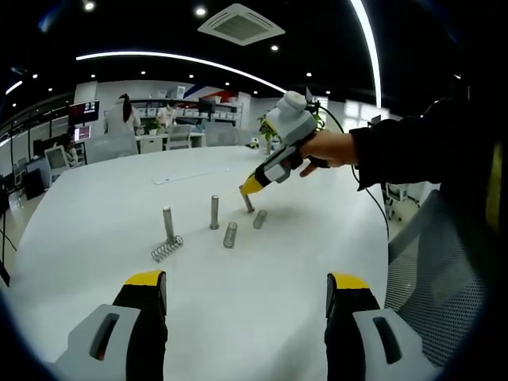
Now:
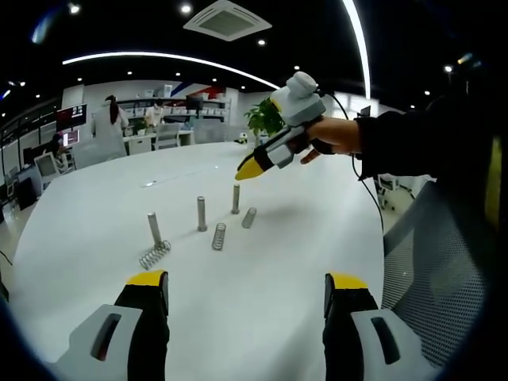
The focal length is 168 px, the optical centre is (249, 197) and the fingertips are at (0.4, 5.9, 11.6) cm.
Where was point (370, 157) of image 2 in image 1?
[367, 168]
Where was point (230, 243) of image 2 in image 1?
[241, 242]
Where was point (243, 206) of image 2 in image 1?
[255, 207]
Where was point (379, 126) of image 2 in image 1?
[375, 137]
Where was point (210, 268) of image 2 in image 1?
[219, 266]
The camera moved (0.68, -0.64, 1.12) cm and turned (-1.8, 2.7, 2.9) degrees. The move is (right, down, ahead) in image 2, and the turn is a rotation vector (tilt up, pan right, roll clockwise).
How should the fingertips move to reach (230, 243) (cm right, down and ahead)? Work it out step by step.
In image 1: (241, 242)
Lens distortion: small
With the camera's turn undone = (241, 242) rotated by (1.8, -2.7, -2.9) degrees = (235, 237)
Disparity in y = 237 - 243 = -6 px, too small to triangulate
Depth by eye ≈ 24.4 cm
Right of the camera ≈ -2.8 cm
Down from the camera ≈ 7.0 cm
Offset = (right, down, depth) - fingertips = (-2.8, 7.0, 24.4) - (0.4, 5.9, 11.6) = (-3.2, 1.1, 12.8) cm
Between the fingers? no
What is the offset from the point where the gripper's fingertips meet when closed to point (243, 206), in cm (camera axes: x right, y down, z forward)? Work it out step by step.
In image 1: (255, 207)
Lens distortion: small
With the camera's turn undone = (255, 207) rotated by (1.8, -2.7, -2.9) degrees = (247, 202)
Disparity in x = 247 - 243 = 4 px, too small to triangulate
Depth by eye ≈ 35.4 cm
Right of the camera ≈ -1.4 cm
Down from the camera ≈ 2.0 cm
Offset = (right, down, depth) - fingertips = (-1.4, 2.0, 35.4) - (0.4, 5.9, 11.6) = (-1.8, -3.9, 23.8) cm
Between the fingers? no
